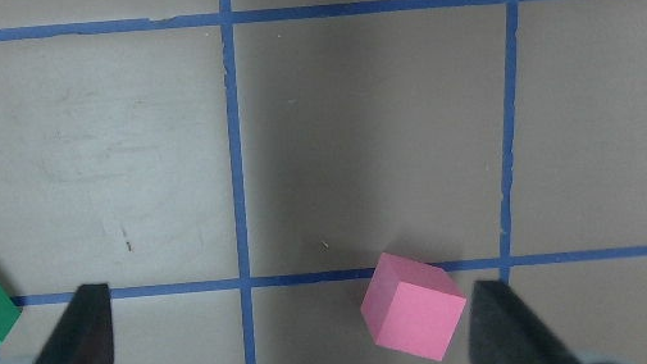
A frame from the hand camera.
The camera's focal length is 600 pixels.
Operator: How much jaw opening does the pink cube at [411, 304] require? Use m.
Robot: 0.079 m.
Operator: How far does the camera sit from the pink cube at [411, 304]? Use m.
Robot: 0.487 m.
